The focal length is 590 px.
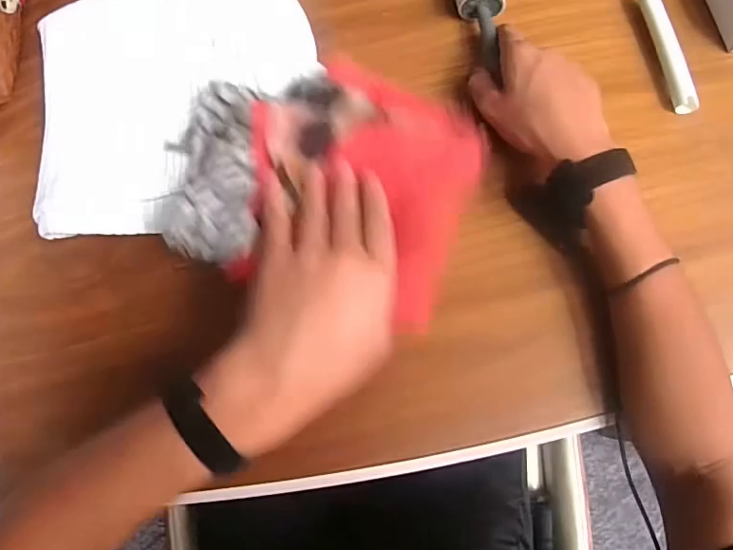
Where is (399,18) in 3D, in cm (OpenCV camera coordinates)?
(3.8, -24.1, 51.4)

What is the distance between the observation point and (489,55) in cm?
47.1

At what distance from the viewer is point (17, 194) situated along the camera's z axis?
52.9 centimetres

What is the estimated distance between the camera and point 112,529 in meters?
0.322

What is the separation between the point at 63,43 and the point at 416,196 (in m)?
0.400

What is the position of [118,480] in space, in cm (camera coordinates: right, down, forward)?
(-14.9, 12.7, 32.0)

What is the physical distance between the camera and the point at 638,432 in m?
0.384

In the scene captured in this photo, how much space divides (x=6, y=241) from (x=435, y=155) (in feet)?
1.409

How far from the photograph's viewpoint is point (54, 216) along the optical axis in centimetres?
45.7

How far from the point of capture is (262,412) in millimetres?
323

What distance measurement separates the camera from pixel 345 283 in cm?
34.8

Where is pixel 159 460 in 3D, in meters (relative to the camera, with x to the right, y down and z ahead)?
(-0.124, 0.114, 0.327)

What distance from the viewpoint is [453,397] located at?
1.465 feet

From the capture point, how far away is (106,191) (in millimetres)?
461
